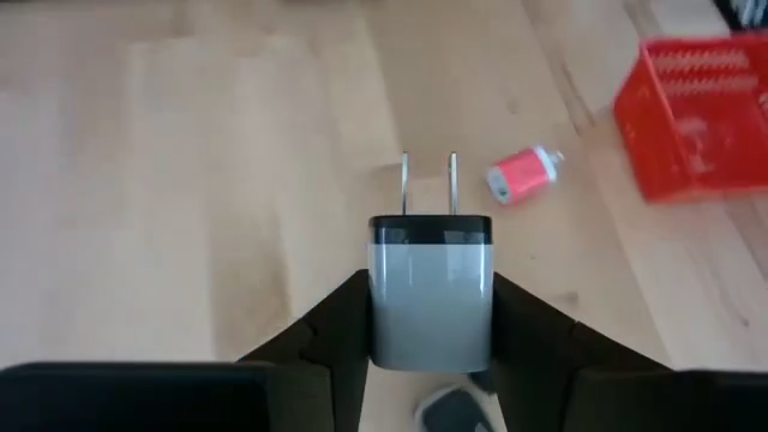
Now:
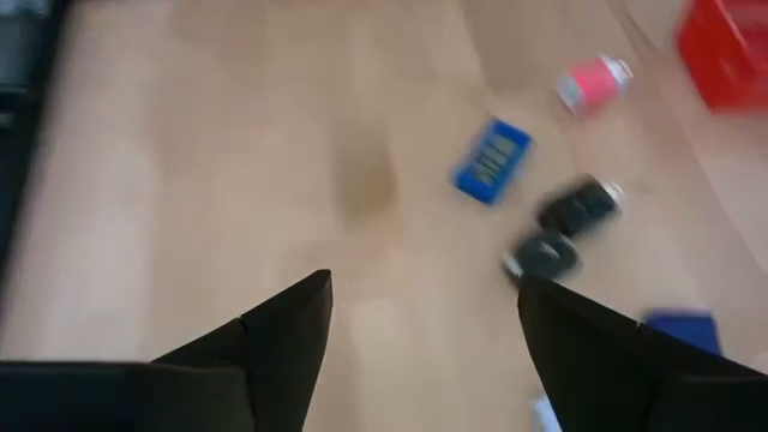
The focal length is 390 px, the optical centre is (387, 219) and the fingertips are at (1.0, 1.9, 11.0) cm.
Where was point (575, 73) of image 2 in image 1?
[505, 169]
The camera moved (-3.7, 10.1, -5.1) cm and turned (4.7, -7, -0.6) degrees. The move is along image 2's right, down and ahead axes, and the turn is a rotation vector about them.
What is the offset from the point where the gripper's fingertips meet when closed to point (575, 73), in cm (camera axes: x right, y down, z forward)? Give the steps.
In image 1: (505, 169)
Lens distortion: small
With the camera's turn undone = (505, 169) rotated by (-4.7, 7, 0.6) degrees = (559, 201)
Disparity in y = 201 - 73 = 128 px
Pixels from centre = 201 - 219 = -18 px
Depth = (focal length * move down - pixels from centre * move ahead) / disparity = (390 * 10.1 - (-18) * (-5.1)) / 128 = (3939 - 91.8) / 128 = 3847.2 / 128 = 30.1 cm
Right of the camera ~ 14.7 cm
Down from the camera ~ -11.4 cm
From the fingertips = (right, down, depth) - fingertips = (14.7, -11.4, 30.1) - (1.0, 1.9, 11.0) = (13.7, -13.3, 19.1) cm
Would closing now pinch that exact spot? no
